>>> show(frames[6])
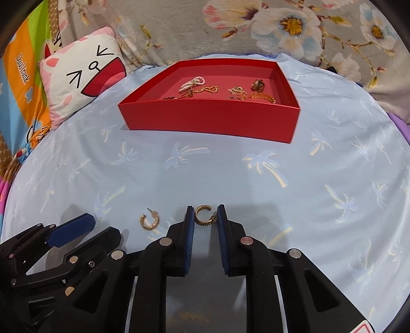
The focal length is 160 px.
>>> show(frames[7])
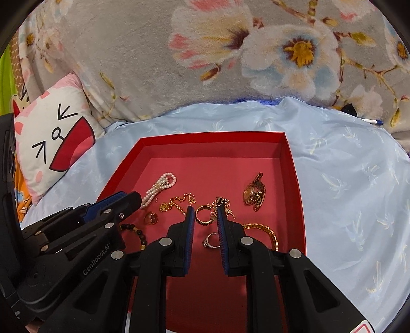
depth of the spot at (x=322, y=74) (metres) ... 0.215
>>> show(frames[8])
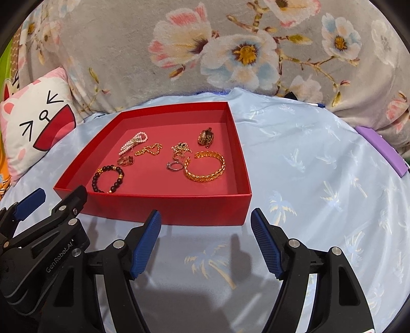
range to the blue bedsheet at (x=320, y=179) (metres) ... 0.191
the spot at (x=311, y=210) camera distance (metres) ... 0.156
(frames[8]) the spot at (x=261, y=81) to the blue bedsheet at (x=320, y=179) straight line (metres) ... 0.337
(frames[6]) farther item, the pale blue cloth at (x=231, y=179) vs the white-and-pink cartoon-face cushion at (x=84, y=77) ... white-and-pink cartoon-face cushion
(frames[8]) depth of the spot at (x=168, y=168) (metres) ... 0.225
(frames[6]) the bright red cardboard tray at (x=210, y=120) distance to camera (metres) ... 0.179
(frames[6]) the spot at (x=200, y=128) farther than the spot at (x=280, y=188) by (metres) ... 0.057
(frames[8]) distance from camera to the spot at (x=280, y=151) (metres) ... 0.241
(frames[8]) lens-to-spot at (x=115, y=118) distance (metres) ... 0.286
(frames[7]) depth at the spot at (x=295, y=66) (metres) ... 0.226
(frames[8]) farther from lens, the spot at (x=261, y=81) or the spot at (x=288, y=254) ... spot at (x=261, y=81)
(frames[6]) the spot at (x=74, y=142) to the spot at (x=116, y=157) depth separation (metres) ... 0.055
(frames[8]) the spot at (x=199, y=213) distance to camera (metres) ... 0.139
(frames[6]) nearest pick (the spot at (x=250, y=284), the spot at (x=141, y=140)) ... spot at (x=250, y=284)
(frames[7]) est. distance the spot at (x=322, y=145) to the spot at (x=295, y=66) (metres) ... 0.167
